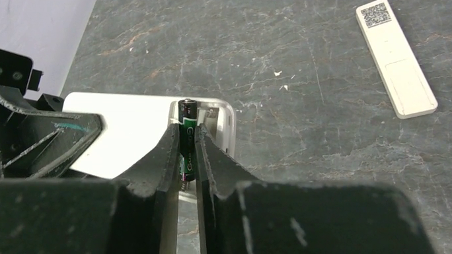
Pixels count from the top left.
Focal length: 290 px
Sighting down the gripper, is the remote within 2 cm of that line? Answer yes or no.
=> no
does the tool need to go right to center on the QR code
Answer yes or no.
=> yes
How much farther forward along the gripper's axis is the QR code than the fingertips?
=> 21.6 cm
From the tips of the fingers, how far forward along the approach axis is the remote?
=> 0.8 cm
